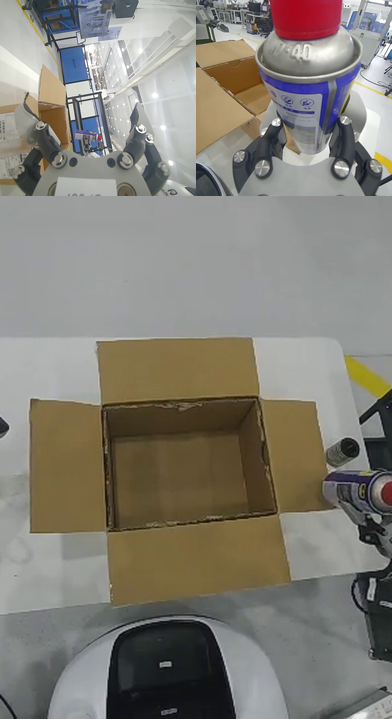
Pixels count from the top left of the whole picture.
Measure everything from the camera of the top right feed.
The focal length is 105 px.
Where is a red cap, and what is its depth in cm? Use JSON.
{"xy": [305, 9], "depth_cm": 4.1}
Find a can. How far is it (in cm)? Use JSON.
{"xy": [310, 90], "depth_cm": 5.4}
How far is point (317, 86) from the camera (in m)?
0.05
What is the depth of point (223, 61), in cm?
38.7
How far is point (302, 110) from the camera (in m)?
0.07
